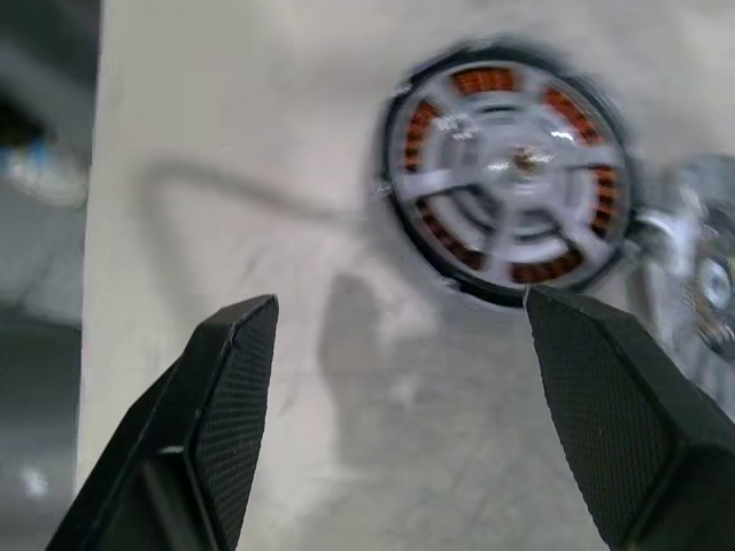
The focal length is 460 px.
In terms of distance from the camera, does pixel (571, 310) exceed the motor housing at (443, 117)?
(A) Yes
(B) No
(B) No
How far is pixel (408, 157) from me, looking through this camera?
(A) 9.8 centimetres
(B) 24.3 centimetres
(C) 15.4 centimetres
(C) 15.4 centimetres
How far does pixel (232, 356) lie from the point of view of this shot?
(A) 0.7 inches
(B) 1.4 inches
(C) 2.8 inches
(C) 2.8 inches
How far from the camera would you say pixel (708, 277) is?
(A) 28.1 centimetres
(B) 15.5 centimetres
(B) 15.5 centimetres
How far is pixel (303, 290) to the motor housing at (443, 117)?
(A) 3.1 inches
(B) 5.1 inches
(A) 3.1 inches
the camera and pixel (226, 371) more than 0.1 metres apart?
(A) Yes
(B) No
(B) No
